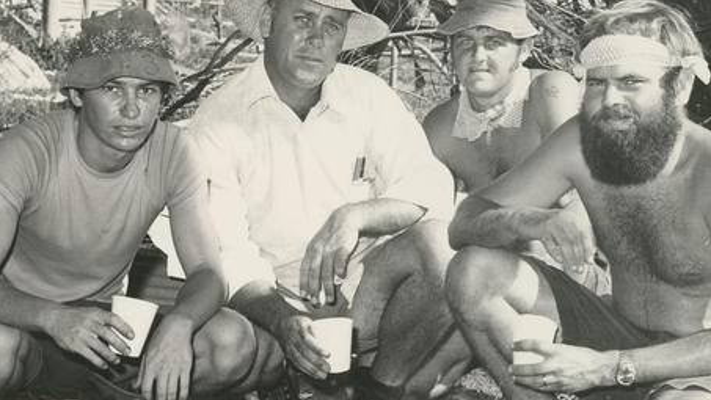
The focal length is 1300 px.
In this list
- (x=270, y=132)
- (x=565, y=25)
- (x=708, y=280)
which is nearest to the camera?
(x=708, y=280)

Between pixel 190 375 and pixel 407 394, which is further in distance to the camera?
pixel 407 394

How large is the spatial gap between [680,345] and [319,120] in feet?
5.28

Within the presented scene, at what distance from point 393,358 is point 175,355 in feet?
3.57

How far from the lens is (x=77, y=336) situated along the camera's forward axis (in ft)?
11.5

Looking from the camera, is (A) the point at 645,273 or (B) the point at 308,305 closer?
(A) the point at 645,273

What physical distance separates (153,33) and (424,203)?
119 centimetres

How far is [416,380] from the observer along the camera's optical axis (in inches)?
182

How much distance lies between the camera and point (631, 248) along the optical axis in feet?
12.8

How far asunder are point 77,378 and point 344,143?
4.16 ft

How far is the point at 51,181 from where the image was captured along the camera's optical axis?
3.92 m

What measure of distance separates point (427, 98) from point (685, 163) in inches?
148

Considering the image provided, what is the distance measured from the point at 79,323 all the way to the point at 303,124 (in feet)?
4.45

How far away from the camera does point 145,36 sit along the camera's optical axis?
12.9 ft

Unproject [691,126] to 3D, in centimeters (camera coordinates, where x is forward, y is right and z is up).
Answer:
(377, 96, 21)

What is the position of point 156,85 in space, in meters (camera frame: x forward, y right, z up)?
(3.95, -0.61, 0.35)

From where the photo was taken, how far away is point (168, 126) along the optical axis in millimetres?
4152

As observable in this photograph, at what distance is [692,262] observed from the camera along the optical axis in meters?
3.77

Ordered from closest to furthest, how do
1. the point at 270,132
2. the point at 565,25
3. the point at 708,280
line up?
1. the point at 708,280
2. the point at 270,132
3. the point at 565,25

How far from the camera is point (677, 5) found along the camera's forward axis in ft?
19.6

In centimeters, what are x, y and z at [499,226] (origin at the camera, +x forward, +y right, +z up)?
(401, 44, -8)

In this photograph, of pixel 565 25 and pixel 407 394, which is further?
pixel 565 25

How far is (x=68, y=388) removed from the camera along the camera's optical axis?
4061 mm
